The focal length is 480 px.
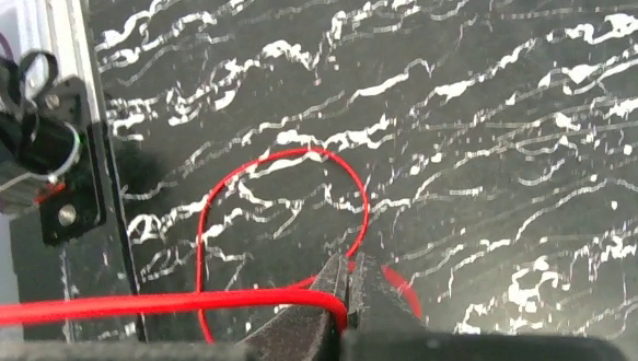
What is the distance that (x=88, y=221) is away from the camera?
509mm

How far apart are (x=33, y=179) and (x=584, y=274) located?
55.9cm

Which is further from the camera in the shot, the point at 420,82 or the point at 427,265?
the point at 420,82

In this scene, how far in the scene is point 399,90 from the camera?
0.445m

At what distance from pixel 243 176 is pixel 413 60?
196 mm

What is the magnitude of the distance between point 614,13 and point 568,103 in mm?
98

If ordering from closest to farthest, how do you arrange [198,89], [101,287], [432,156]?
1. [432,156]
2. [101,287]
3. [198,89]

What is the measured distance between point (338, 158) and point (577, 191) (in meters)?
0.207

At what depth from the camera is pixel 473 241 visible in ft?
1.217

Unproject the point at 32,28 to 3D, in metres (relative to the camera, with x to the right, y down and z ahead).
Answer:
(-0.362, -0.192, 0.663)

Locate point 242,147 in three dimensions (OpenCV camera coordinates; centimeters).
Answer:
(-7.3, -3.2, 48.2)

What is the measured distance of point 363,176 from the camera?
1.395 ft

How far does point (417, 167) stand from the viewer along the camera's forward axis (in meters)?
0.411

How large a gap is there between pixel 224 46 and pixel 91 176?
0.197 m

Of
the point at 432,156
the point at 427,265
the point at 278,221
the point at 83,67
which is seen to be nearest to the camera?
the point at 427,265

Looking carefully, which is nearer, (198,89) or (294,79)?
(294,79)

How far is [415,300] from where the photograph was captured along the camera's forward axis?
370 millimetres

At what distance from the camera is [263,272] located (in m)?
0.425

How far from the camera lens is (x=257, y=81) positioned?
0.505 m

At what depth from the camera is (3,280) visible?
525 millimetres

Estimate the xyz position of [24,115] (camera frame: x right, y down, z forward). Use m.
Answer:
(-0.269, -0.059, 0.474)

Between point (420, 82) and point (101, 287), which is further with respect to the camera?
point (101, 287)

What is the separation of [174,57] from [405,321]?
528 mm
